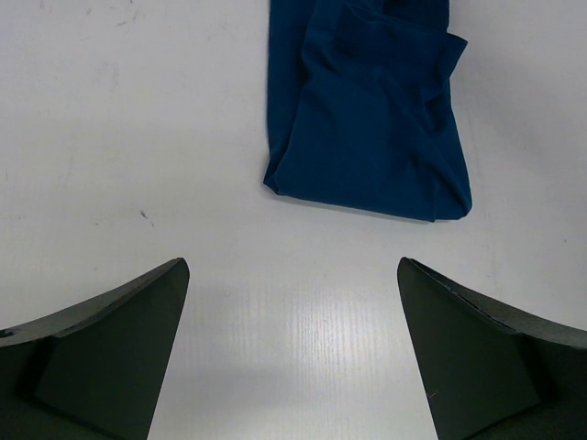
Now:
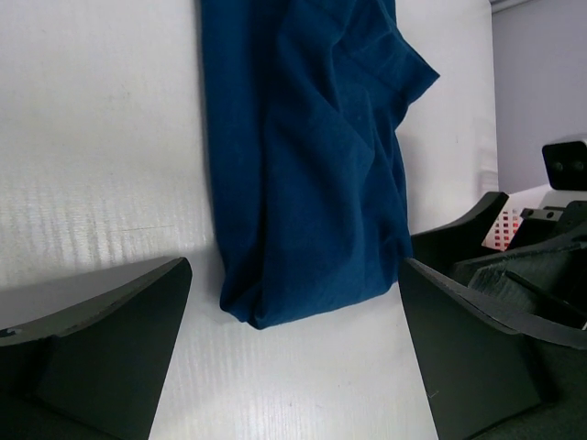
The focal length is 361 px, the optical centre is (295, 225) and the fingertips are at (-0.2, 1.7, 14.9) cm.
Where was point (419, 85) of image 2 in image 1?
[447, 56]
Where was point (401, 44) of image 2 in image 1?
[409, 31]
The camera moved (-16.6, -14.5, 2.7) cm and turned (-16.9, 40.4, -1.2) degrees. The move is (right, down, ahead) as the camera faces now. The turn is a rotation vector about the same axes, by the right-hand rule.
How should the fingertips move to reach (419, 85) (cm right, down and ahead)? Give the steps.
In image 1: (447, 56)
Lens distortion: small
Corrected for the turn = (447, 56) rotated by (16.9, -40.4, 1.2) degrees = (188, -89)
Disparity in x = 188 - 419 = -231 px
Pixels from centre = 188 - 295 = -107 px
Depth = (focal length * move right - pixels from centre * move ahead) / disparity = (361 * (-16.6) - (-107) * 2.7) / (-231) = (-5992.6 - (-288.9)) / (-231) = -5703.7 / (-231) = 24.7 cm
Right of the camera ≈ 8.6 cm
Down from the camera ≈ -9.7 cm
From the fingertips = (right, down, depth) - fingertips = (8.6, -9.7, 24.7) - (-0.2, 1.7, 14.9) = (8.8, -11.4, 9.8) cm
Between the fingers? no
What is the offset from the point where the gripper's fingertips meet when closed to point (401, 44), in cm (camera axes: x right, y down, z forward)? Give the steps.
In image 1: (409, 31)
Lens distortion: small
Corrected for the turn = (409, 31) rotated by (16.9, -40.4, 1.2) degrees = (143, -150)
Disparity in x = 143 - 401 = -258 px
Pixels from centre = 143 - 295 = -152 px
Depth = (focal length * move right - pixels from centre * move ahead) / disparity = (361 * (-16.6) - (-152) * 2.7) / (-258) = (-5992.6 - (-410.4)) / (-258) = -5582.2 / (-258) = 21.6 cm
Right of the camera ≈ 6.4 cm
Down from the camera ≈ -11.0 cm
From the fingertips = (right, down, depth) - fingertips = (6.4, -11.0, 21.6) - (-0.2, 1.7, 14.9) = (6.6, -12.7, 6.7) cm
Between the fingers? no
